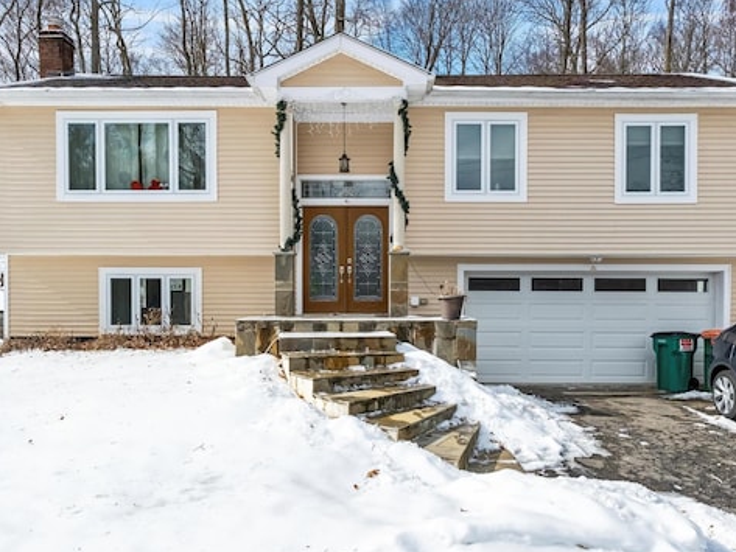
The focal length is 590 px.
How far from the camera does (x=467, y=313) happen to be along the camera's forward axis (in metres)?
11.4

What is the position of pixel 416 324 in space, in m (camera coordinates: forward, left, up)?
(8.56, -0.70, -0.70)

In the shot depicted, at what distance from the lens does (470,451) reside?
586 cm

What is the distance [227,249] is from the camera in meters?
10.5

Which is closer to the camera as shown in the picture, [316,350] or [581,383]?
[316,350]

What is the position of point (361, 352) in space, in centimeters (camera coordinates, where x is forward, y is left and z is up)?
(787, 8, -102)

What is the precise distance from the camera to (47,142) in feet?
34.3

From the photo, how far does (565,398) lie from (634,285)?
9.69 ft

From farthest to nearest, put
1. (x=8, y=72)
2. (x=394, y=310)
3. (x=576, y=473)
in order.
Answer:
(x=8, y=72), (x=394, y=310), (x=576, y=473)

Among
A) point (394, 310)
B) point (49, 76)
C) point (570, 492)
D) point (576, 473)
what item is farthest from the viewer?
point (49, 76)

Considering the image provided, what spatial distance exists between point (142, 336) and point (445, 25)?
22.4 m

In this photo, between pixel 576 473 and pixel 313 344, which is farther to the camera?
pixel 313 344

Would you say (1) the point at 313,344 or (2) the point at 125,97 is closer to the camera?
(1) the point at 313,344

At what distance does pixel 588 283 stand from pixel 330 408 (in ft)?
23.3

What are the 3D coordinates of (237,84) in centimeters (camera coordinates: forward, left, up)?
(1123, 247, 362)

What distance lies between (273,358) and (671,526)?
5074 millimetres

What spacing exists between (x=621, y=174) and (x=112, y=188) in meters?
9.02

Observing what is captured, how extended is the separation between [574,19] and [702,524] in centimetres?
2349

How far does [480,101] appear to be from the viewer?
10.4 metres

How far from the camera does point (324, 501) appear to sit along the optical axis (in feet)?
13.2

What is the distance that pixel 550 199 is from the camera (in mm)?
10548

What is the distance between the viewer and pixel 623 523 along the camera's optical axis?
12.5 feet

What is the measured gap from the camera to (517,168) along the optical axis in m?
10.5
